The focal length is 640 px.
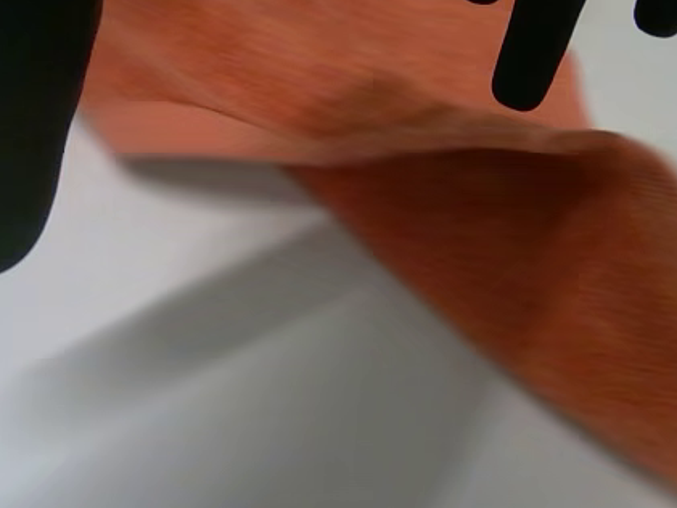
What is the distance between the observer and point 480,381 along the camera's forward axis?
0.180m

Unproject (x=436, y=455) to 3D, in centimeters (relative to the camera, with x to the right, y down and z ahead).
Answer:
(2.6, 5.3, 16.7)

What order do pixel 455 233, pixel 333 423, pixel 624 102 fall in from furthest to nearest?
pixel 624 102 → pixel 455 233 → pixel 333 423

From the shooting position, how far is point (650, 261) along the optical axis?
21.7cm

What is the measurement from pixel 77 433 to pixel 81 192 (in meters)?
0.075

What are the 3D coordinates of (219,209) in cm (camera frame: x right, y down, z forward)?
(-3.7, -1.4, 20.1)

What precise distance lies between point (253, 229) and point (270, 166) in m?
0.026

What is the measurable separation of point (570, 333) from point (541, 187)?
59 mm

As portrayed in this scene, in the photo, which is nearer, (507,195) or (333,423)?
(333,423)

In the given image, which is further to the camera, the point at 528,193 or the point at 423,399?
the point at 528,193

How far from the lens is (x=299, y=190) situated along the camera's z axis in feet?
0.685

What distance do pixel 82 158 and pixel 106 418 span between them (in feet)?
0.281

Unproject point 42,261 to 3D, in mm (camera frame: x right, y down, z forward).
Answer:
(-85, 2, 185)

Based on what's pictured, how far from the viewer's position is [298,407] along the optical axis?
170 millimetres

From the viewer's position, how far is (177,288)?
0.185 m

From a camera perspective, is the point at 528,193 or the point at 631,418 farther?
the point at 528,193

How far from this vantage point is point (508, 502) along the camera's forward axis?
161 millimetres

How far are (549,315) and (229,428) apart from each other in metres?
0.102

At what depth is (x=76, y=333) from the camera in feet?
0.573

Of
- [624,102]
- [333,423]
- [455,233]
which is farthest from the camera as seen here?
[624,102]

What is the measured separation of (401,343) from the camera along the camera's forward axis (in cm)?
18.4

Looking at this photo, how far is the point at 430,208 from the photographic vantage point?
0.213 metres

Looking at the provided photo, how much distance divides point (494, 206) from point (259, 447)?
0.113 m
